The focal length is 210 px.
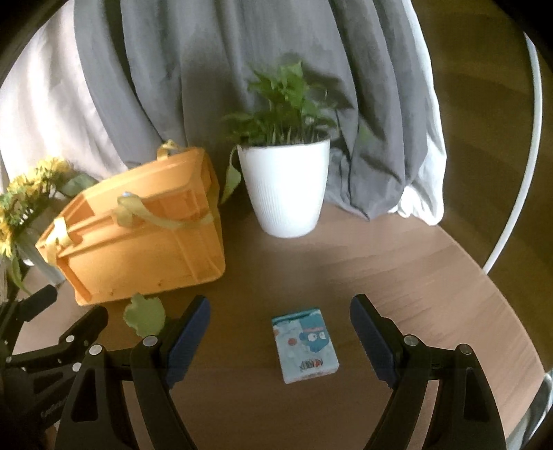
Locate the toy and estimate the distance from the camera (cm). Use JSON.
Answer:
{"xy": [145, 317], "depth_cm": 20.5}

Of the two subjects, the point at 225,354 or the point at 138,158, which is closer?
the point at 225,354

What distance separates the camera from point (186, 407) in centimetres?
14.7

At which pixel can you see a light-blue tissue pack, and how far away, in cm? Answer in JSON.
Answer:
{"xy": [304, 344], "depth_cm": 17.8}

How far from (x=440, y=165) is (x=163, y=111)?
0.52 m

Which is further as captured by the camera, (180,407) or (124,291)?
(124,291)

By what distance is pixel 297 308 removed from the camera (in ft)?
0.80

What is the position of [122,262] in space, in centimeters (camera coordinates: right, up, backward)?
(-20.9, -3.3, -22.5)

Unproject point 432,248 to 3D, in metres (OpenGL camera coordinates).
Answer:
(0.263, -0.018, -0.297)

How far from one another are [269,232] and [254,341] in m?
0.18

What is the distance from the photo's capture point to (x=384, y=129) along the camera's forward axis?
267 mm

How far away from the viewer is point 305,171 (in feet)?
0.88

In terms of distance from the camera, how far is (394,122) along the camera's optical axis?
9.78 inches

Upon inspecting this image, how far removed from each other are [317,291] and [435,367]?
0.20 m

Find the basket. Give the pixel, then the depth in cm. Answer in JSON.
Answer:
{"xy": [138, 228], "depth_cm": 19.8}

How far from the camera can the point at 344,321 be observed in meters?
0.22

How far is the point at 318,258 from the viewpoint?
305 mm

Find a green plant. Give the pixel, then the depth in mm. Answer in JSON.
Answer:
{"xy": [285, 109], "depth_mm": 230}

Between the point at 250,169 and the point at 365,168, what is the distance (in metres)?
0.21

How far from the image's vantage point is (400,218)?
366 mm

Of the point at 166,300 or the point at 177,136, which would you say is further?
the point at 177,136
